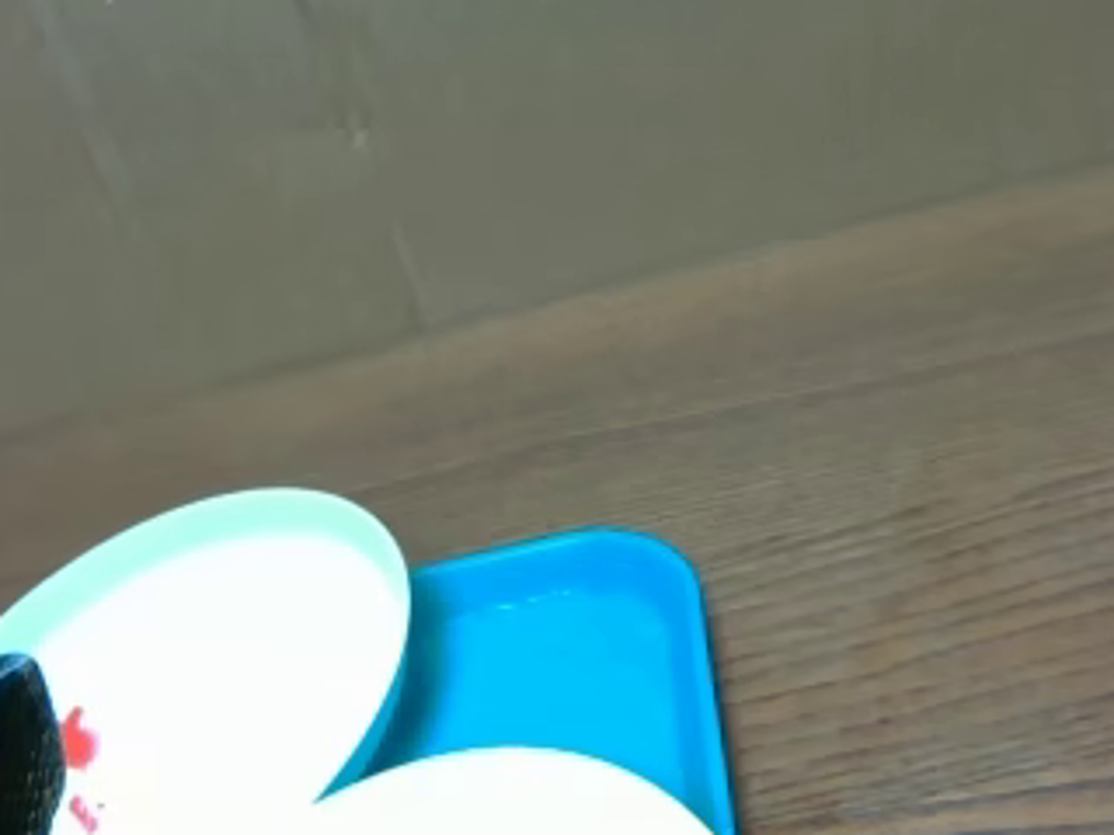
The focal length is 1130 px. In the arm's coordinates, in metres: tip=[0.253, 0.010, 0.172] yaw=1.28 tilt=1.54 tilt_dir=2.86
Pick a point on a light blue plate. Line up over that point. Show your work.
Light blue plate: at (558, 645)
Going straight down, the gripper lands: below the picture
Error right in the picture ≈ -0.069 m
Error up in the picture ≈ 0.219 m
Picture right, in the arm's axes = (cos(yaw), sin(yaw)) = (cos(1.28), sin(1.28)) = (0.287, 0.958)
Picture up, in the arm's axes = (-sin(yaw), cos(yaw)) = (-0.958, 0.287)
Move = error right × picture right + error up × picture up = -0.069 × (0.287, 0.958) + 0.219 × (-0.958, 0.287) = (-0.230, -0.003) m
Target = tip + move = (0.253, 0.010) + (-0.230, -0.003) = (0.023, 0.007) m
Distance to move = √((-0.230)² + (-0.003)²) = 0.230 m
Lined up already (within 0.02 m)? 0.230 ≥ 0.02, so no
